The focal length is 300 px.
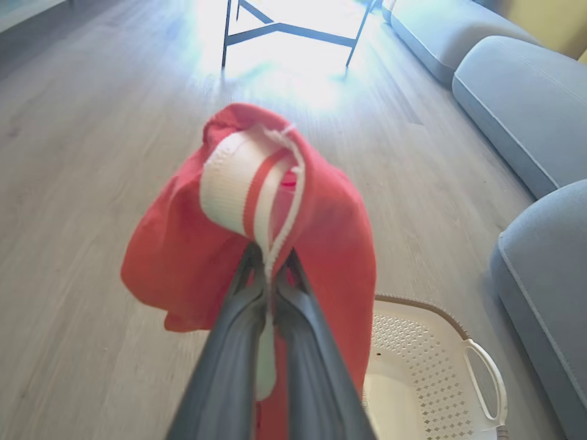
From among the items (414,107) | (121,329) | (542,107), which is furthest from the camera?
(414,107)

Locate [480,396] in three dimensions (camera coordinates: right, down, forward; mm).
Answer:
(260, 247, 424)

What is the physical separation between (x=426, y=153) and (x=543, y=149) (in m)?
0.377

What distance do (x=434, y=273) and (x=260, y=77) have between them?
3.332ft

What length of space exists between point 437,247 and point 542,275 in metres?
0.256

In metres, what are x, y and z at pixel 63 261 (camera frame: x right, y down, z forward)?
(-0.448, 0.082, 0.553)

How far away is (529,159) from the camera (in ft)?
3.570

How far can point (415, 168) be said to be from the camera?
1.056 meters

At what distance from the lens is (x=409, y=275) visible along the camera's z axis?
73.4 cm

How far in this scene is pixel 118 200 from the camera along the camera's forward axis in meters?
0.674

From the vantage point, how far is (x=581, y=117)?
930 mm

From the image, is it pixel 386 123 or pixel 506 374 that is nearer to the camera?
pixel 506 374

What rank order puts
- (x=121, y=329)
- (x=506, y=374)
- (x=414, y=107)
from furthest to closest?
(x=414, y=107), (x=506, y=374), (x=121, y=329)

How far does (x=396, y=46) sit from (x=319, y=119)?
137.9 centimetres

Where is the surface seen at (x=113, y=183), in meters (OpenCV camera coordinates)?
(-0.442, -0.091, 0.704)

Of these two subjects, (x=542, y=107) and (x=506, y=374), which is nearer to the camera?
(x=506, y=374)

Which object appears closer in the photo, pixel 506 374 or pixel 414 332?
pixel 414 332

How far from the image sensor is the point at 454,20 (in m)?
1.613

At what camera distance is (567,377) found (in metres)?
0.519

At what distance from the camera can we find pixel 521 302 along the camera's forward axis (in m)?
0.627

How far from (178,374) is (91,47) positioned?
1.280 m

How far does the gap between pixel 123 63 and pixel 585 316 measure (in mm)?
1482

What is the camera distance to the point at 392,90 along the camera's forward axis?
1.484 m
